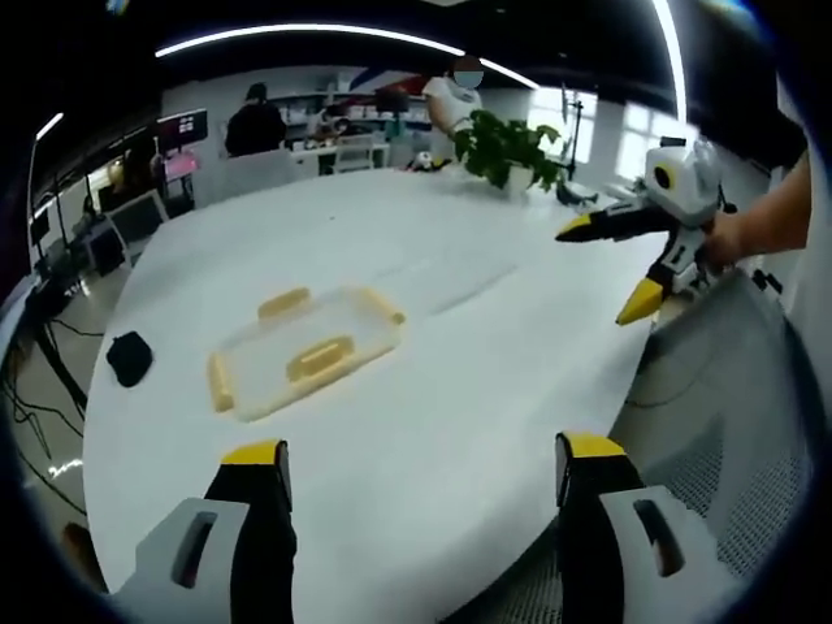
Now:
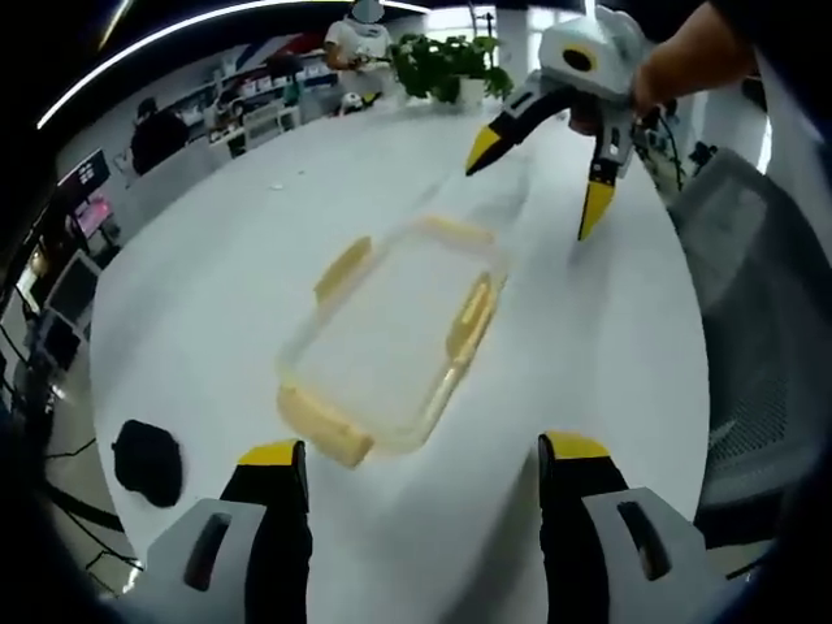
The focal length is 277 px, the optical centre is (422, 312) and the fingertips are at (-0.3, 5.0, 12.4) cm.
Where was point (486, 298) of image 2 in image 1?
[341, 355]
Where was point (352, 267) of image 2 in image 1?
[289, 306]
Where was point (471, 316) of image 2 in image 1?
[311, 360]
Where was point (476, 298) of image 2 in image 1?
[322, 350]
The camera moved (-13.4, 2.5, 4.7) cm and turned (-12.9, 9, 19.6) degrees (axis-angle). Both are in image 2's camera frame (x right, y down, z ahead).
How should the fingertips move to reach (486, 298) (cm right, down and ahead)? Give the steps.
Same point in image 1: (341, 355)
Lens distortion: small
With the camera's turn undone = (341, 355) rotated by (12.9, -9, -19.6) degrees = (304, 327)
Disparity in x = 304 − 486 = -182 px
Pixels from centre = 304 − 422 = -118 px
Depth = (focal length × move right − pixels from centre × move ahead) / disparity = (277 × (-13.4) − (-118) × 4.7) / (-182) = (-3711.8 − (-554.6)) / (-182) = -3157.2 / (-182) = 17.3 cm
Right of the camera = (x − centre x) × depth / focal length = (486 − 422) × 17.3 / 277 = 4.0 cm
Down from the camera = (y − centre y) × depth / focal length = (298 − 312) × 17.3 / 277 = -0.9 cm
From the fingertips = (right, down, depth) − fingertips = (4.0, -0.9, 17.3) − (-0.3, 5.0, 12.4) = (4.3, -5.9, 4.9) cm
Is that point where the fingertips would close? no
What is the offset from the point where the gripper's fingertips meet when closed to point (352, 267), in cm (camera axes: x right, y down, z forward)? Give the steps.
Same point in image 1: (289, 306)
Lens distortion: too large to triangulate
Depth by eye ≈ 19.3 cm
Right of the camera ≈ -5.0 cm
Down from the camera ≈ -3.3 cm
From the fingertips = (right, down, depth) − fingertips = (-5.0, -3.3, 19.3) − (-0.3, 5.0, 12.4) = (-4.7, -8.3, 6.9) cm
Is that point where the fingertips would close? no
